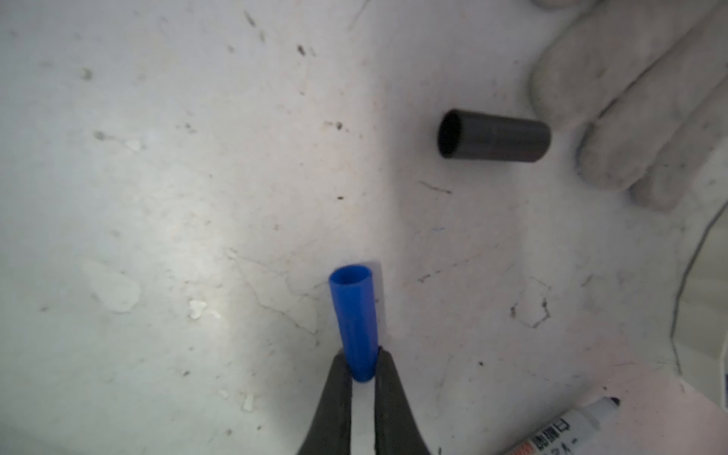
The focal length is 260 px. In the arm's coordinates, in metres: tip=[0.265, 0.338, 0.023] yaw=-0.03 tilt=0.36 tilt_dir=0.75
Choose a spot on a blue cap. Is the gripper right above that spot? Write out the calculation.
Blue cap: at (355, 311)
Where the gripper would land: (356, 366)
Gap right in the image ≈ -0.003 m
Gap up in the image ≈ 0.027 m
Image right, in the arm's axes = (cos(yaw), sin(yaw)) = (cos(-0.03), sin(-0.03)) = (1.000, -0.030)
Image up, in the arm's axes = (-sin(yaw), cos(yaw)) = (0.030, 1.000)
Move = gap right * image right + gap up * image up = -0.003 * (1.000, -0.030) + 0.027 * (0.030, 1.000) = (-0.002, 0.027) m
Target = tip + move = (0.265, 0.338) + (-0.002, 0.027) = (0.263, 0.365) m
Length of the move = sqrt((-0.002)^2 + 0.027^2) = 0.027 m
Lined up (within 0.02 m)? 0.027 >= 0.02, so no
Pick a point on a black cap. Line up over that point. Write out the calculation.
Black cap: at (494, 135)
Where the gripper would land: (356, 366)
Gap right in the image ≈ 0.039 m
Gap up in the image ≈ 0.076 m
Image right, in the arm's axes = (cos(yaw), sin(yaw)) = (cos(-0.03), sin(-0.03)) = (1.000, -0.030)
Image up, in the arm's axes = (-sin(yaw), cos(yaw)) = (0.030, 1.000)
Move = gap right * image right + gap up * image up = 0.039 * (1.000, -0.030) + 0.076 * (0.030, 1.000) = (0.041, 0.075) m
Target = tip + move = (0.265, 0.338) + (0.041, 0.075) = (0.306, 0.413) m
Length of the move = sqrt(0.041^2 + 0.075^2) = 0.085 m
Lined up to begin with (within 0.02 m)? 0.085 >= 0.02, so no
